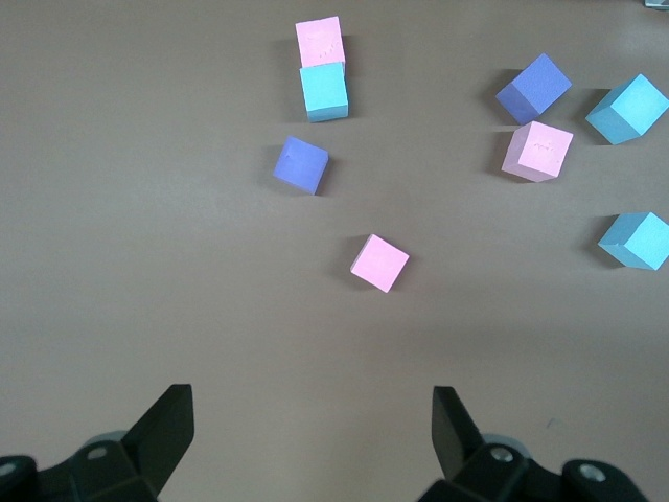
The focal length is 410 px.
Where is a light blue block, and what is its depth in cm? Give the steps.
Position in the image: (324, 84)
Edge pixels: (321, 64), (329, 119)
Apparent size = sqrt((329 - 321)^2 + (119 - 64)^2) = 56 px
Actual size: about 7.4 cm
Distance = focal length * actual size / apparent size = 410 * 7.4 / 56 = 54.2 cm
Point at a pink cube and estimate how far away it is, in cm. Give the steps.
Position in the image: (319, 37)
Edge pixels: (317, 20), (324, 64)
Apparent size = sqrt((324 - 317)^2 + (64 - 20)^2) = 45 px
Actual size: about 6.0 cm
Distance = focal length * actual size / apparent size = 410 * 6.0 / 45 = 54.7 cm
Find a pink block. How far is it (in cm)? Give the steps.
Position in the image: (539, 145)
Edge pixels: (527, 179), (546, 126)
Apparent size = sqrt((546 - 527)^2 + (179 - 126)^2) = 56 px
Actual size: about 7.7 cm
Distance = focal length * actual size / apparent size = 410 * 7.7 / 56 = 56.4 cm
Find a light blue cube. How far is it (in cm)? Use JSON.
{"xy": [632, 107], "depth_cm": 55.9}
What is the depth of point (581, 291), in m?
0.634
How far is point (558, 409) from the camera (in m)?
0.646
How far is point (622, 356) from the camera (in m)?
0.641
